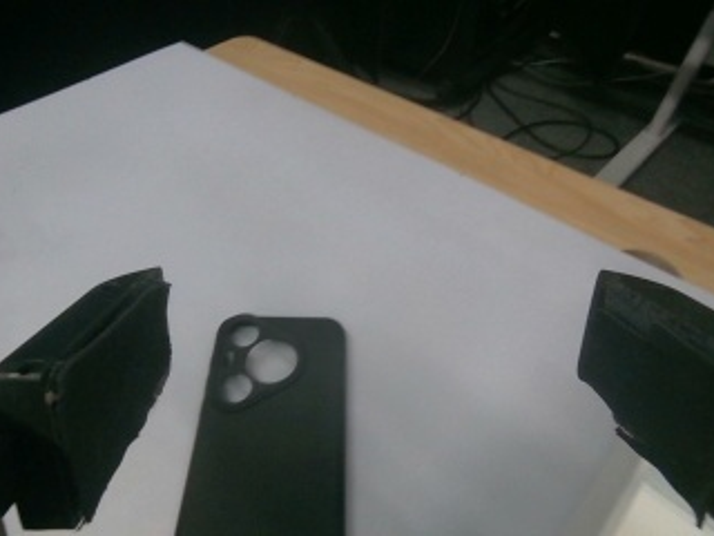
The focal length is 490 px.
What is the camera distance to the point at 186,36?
128.3 centimetres

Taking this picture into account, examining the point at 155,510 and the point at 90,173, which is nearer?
the point at 155,510

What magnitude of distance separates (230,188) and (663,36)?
195.1 cm

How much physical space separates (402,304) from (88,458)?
0.858 ft

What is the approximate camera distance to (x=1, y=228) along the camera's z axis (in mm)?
354

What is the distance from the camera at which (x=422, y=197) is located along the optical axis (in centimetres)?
38.8

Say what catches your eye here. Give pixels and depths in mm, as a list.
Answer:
- case [264,436]: 244 mm

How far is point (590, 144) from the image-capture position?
5.104 ft

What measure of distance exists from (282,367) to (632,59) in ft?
6.96

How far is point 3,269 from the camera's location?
327 millimetres

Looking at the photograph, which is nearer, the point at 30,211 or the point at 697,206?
the point at 30,211

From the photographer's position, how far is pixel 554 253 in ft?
1.15

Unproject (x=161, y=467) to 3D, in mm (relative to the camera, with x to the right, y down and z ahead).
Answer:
(-100, 102, 242)

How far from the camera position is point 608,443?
0.850 ft

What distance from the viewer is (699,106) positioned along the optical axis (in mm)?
1704

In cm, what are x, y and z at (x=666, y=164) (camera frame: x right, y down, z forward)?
(91.3, -30.8, 149.3)

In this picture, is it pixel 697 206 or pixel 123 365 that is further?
pixel 697 206

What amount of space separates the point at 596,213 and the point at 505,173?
8.3 cm
